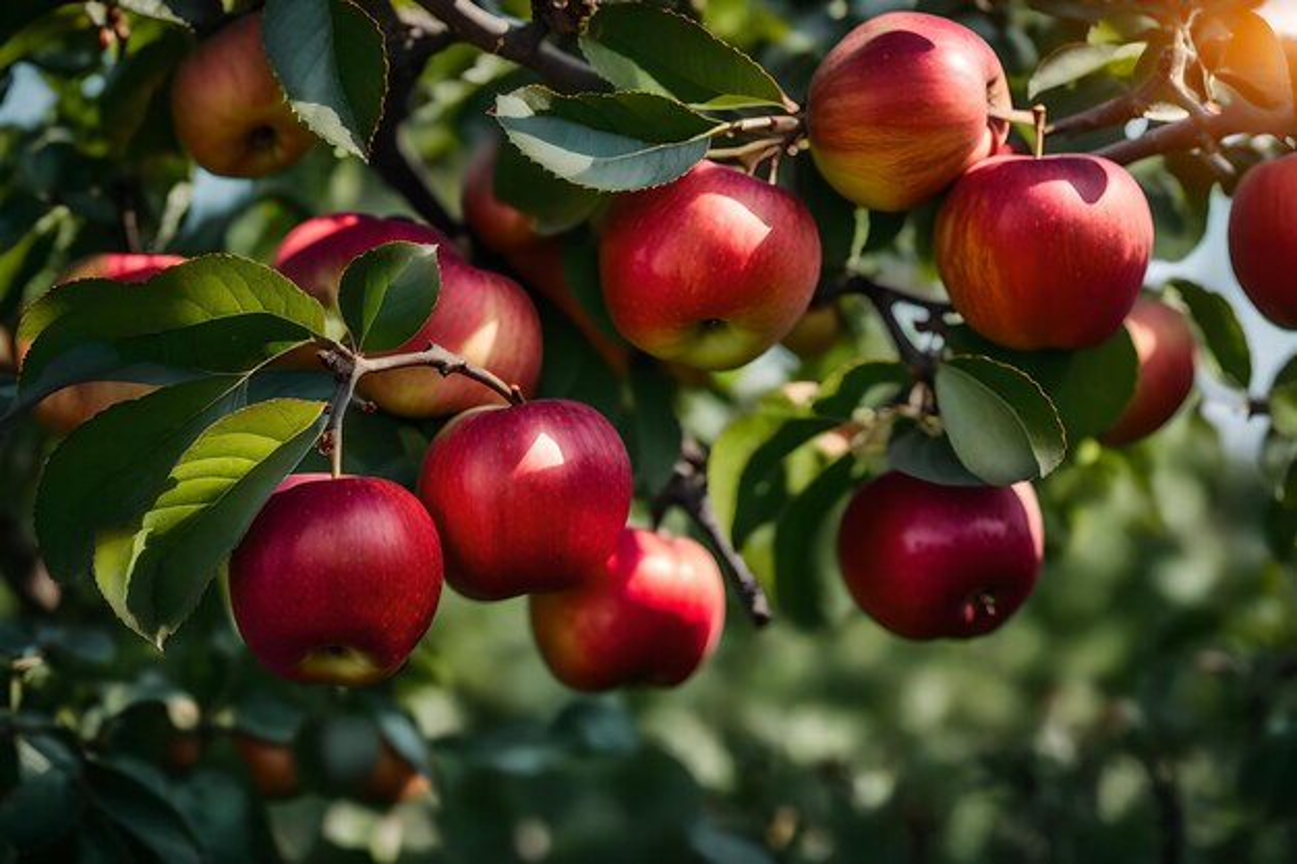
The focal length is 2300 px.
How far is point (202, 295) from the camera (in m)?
0.77
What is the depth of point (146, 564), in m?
0.75
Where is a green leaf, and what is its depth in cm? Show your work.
Location: (164, 326)
Edges: (21, 338), (318, 303)
Apparent span = √((318 − 21)² + (338 − 303)²) = 299 px
True span ≈ 10.0 cm
Depth = focal length × true span / apparent span = 2300 × 10.0 / 299 = 76.9 cm
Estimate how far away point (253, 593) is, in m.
0.76
